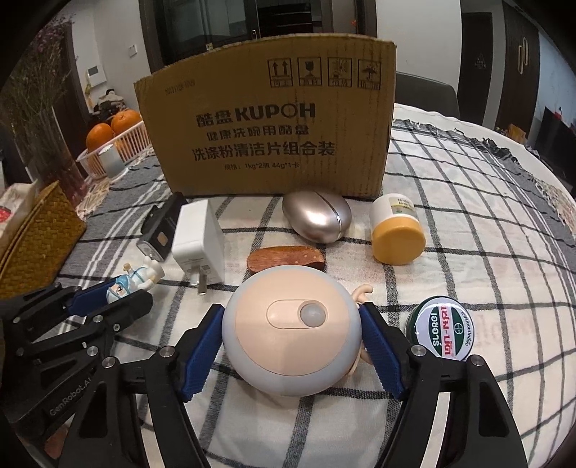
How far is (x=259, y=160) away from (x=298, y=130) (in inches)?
1.80

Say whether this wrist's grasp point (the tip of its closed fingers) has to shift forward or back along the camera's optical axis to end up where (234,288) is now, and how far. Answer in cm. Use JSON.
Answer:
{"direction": "forward", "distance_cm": 2.5}

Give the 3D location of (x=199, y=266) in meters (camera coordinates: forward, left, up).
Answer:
(0.136, 0.060, -0.012)

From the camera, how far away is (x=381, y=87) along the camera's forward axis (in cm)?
11.7

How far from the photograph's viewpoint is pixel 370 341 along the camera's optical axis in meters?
0.089

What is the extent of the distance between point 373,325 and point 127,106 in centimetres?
212.3

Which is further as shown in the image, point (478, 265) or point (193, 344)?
point (478, 265)

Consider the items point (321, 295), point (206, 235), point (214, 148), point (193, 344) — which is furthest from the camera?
point (214, 148)

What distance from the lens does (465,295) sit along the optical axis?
5.08 inches

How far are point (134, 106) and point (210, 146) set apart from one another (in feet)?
6.242

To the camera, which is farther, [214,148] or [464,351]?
[214,148]

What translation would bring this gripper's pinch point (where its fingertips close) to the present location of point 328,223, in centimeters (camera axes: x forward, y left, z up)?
(2.8, -2.6, 5.4)

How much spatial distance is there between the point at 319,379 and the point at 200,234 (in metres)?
0.107

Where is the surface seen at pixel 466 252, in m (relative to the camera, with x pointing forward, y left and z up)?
(0.154, -0.157, -0.004)

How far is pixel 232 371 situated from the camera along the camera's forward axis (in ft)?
0.380

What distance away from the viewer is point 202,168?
198mm

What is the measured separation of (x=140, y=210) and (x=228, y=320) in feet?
0.748

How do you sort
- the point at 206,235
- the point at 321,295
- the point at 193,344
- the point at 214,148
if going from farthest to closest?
the point at 214,148 > the point at 206,235 > the point at 321,295 > the point at 193,344

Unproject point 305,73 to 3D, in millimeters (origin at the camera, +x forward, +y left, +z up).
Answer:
(119, -10, 121)

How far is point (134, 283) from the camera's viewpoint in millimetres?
123

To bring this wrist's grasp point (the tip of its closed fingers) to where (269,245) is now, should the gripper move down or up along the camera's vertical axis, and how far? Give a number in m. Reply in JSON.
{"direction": "up", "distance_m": 0.038}

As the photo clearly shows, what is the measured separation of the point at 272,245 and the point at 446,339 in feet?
0.469

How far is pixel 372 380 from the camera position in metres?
0.105

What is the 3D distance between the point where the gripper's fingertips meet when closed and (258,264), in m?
0.042

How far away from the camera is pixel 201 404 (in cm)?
10.1

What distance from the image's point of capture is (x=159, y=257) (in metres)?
0.172

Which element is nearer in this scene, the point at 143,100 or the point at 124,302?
the point at 124,302
